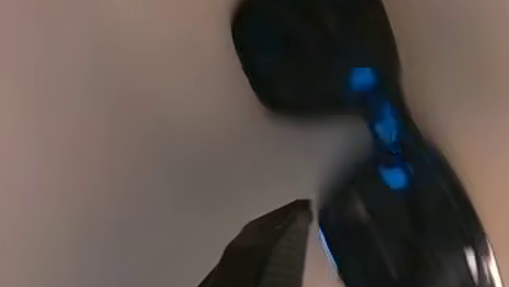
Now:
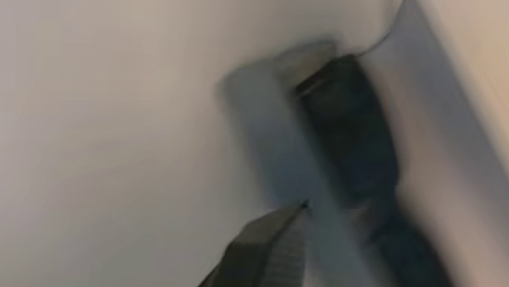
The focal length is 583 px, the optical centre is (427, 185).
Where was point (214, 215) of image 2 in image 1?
out of view
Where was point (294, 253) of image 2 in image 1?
on the gripper
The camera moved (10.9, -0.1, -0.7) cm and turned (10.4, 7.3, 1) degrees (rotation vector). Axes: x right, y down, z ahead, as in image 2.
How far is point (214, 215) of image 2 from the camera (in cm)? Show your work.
Match in image 1: out of view, so can't triangulate
Depth: about 24.5 cm
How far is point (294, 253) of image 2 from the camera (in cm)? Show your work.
Match in image 1: it moves with the camera, so can't triangulate
Depth: about 11.9 cm
